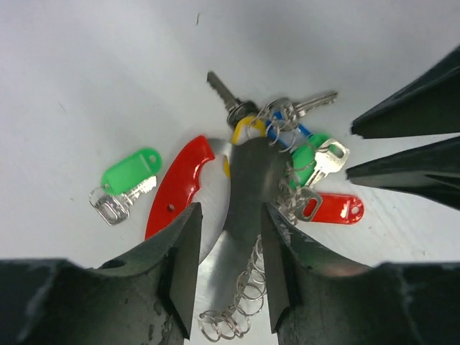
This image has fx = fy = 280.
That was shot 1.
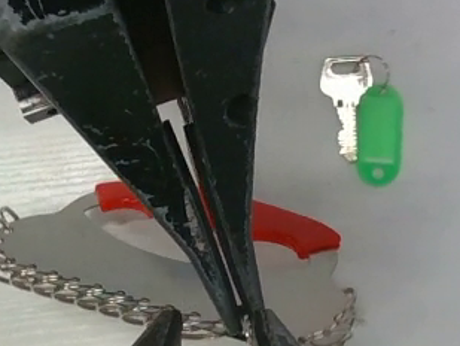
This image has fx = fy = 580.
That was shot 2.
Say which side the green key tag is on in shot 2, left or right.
right
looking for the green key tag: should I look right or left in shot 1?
left
